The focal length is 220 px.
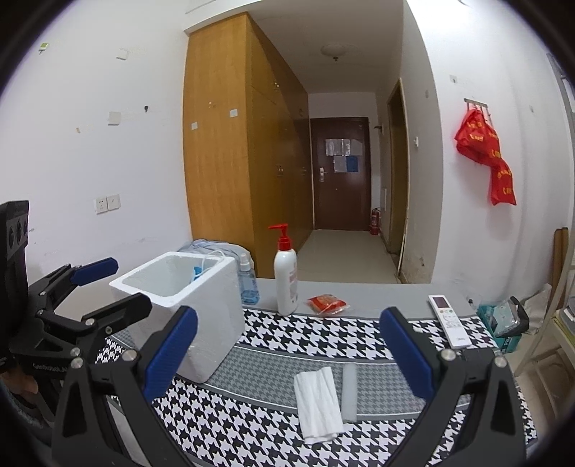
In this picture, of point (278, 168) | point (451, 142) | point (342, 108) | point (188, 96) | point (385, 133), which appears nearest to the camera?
point (451, 142)

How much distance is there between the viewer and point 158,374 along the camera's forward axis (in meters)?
0.063

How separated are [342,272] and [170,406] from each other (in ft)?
7.381

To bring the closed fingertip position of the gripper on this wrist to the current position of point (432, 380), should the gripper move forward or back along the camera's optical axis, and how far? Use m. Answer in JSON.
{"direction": "back", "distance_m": 0.075}

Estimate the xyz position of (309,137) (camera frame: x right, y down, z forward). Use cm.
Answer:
(39.0, -189.4, 354.2)

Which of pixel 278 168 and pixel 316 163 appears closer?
pixel 278 168

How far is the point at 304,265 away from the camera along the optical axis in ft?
8.449

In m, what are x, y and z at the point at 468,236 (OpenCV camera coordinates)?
(1.166, -0.052, 1.063)

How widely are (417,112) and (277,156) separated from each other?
4.426 feet

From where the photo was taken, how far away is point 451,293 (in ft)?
1.544

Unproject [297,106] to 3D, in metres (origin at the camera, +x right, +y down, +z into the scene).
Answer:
(0.129, -1.933, 2.648)

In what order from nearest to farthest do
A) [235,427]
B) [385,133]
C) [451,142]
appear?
[235,427] → [451,142] → [385,133]

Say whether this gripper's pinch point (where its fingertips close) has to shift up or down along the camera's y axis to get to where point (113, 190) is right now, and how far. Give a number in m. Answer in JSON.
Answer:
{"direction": "up", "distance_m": 0.358}

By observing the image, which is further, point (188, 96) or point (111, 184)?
point (188, 96)

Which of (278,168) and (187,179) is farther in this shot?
(278,168)

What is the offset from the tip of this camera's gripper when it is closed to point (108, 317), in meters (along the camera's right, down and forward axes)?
(-0.113, 0.009, -0.032)

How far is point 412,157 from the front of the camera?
159.5 centimetres

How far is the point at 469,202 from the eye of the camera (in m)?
1.004

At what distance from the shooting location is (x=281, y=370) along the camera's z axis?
1.068 ft

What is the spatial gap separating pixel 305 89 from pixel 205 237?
315.0 cm

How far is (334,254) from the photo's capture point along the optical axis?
9.386ft

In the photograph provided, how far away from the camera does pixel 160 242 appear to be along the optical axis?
4.614 ft

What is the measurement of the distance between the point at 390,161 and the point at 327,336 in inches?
109.51

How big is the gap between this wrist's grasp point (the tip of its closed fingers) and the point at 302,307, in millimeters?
394

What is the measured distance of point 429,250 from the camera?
129.2cm

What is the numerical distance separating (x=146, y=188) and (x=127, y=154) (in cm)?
28.1

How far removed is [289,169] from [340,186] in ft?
5.150
